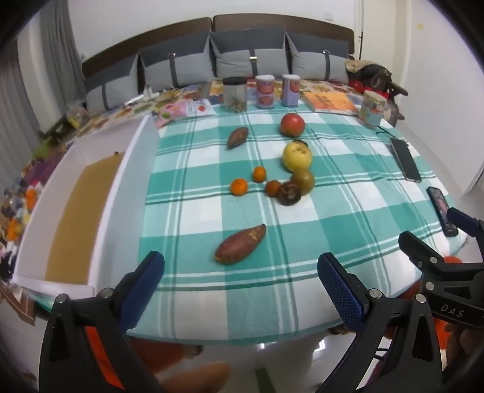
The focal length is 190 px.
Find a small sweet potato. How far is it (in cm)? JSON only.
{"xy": [237, 246], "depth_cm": 25.2}
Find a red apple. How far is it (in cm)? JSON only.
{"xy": [293, 125], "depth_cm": 43.8}
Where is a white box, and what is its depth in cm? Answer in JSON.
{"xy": [116, 243], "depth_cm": 22.1}
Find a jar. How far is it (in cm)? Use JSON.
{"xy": [234, 85], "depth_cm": 52.2}
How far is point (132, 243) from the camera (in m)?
0.269
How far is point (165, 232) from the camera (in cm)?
31.2
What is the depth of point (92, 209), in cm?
34.8
